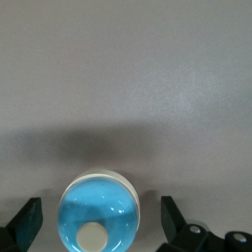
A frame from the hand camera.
Question: Please say distance from gripper finger tip until the blue bell at pixel <99, 214>.
Answer: 33 mm

